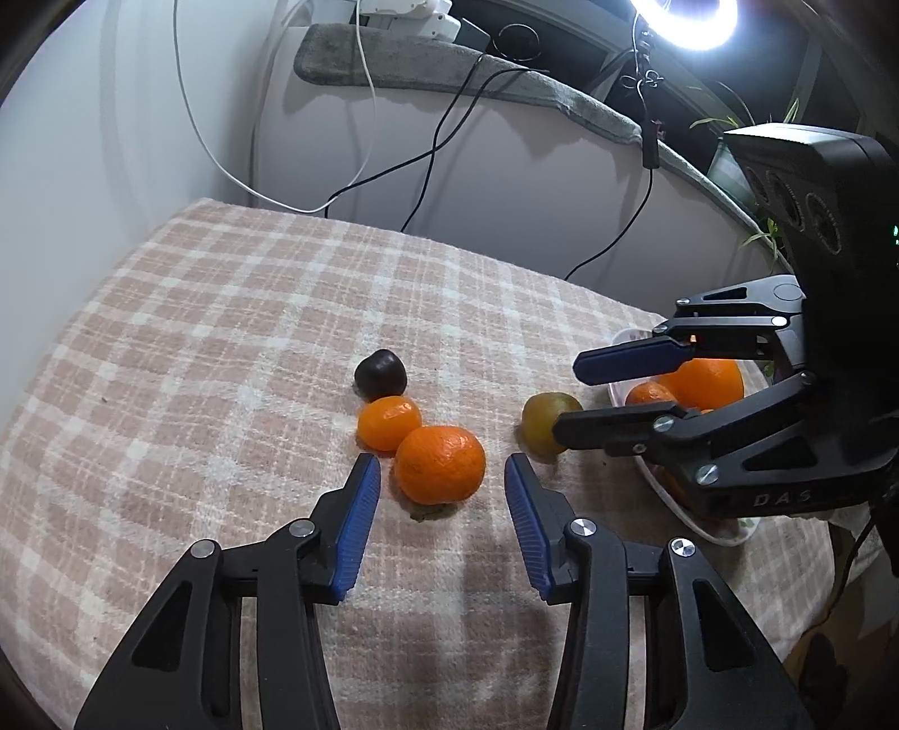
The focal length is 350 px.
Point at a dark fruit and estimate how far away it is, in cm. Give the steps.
Position in the image: (379, 376)
Endpoints: (354, 379), (405, 369)
Size in the image = sqrt((405 - 354)**2 + (379 - 369)**2) = 52 px
True size ~ 2.5 cm
Depth = focal length * true size / size in the image = 350 * 2.5 / 52 = 16.8 cm
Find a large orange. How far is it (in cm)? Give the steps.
Position in the image: (441, 462)
Endpoints: (393, 465), (485, 465)
Size in the image = 485 - 393 = 92 px
True size ~ 3.6 cm
Depth = focal length * true size / size in the image = 350 * 3.6 / 92 = 13.7 cm
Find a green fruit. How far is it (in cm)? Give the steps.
Position in the image: (541, 411)
Endpoints: (533, 454), (559, 392)
Size in the image = sqrt((559 - 533)**2 + (454 - 392)**2) = 67 px
True size ~ 3.4 cm
Depth = focal length * true size / size in the image = 350 * 3.4 / 67 = 17.8 cm
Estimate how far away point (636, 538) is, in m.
0.15
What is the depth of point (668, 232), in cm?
42.2
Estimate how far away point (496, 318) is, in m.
0.24
